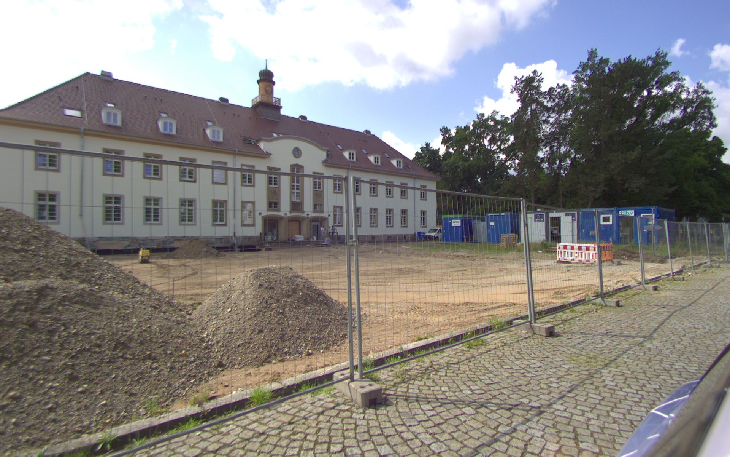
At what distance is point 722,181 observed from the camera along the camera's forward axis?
57.6 m

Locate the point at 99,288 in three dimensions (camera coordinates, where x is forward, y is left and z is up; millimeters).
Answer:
(5810, 4015, -953)

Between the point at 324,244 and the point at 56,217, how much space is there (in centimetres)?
2353

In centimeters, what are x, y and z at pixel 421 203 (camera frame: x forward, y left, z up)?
(5684, -932, 296)

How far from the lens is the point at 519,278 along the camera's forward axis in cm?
1511

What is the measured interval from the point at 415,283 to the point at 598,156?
43.7 metres

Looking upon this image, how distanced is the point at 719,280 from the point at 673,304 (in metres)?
5.89

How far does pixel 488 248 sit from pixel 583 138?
24.3 meters

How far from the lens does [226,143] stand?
3861cm

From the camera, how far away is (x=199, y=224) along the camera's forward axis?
36219 mm

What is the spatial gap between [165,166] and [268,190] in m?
10.2

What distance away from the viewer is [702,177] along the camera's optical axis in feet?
194

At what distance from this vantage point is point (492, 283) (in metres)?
14.1

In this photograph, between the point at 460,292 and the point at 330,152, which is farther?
the point at 330,152

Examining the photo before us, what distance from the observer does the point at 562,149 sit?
51299 millimetres

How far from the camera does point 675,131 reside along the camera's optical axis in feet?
144

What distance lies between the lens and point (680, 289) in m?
10.1

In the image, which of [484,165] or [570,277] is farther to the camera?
[484,165]

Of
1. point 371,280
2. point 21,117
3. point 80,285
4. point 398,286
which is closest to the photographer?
point 80,285

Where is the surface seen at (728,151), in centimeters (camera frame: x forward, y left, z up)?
(5961, -5812, 1108)

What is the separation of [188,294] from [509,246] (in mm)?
24666

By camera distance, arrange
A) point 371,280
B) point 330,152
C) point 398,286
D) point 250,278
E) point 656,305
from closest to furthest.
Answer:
1. point 250,278
2. point 656,305
3. point 398,286
4. point 371,280
5. point 330,152
